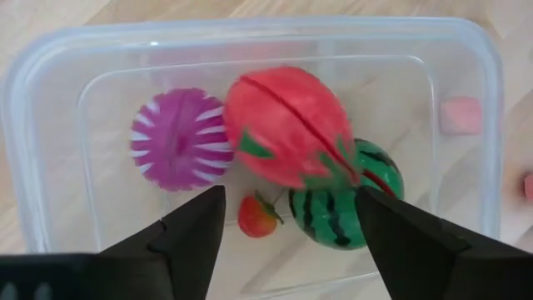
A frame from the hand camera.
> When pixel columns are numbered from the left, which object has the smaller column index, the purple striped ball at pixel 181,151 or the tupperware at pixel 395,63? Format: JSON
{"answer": "the purple striped ball"}
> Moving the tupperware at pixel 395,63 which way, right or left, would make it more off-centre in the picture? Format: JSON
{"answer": "right"}
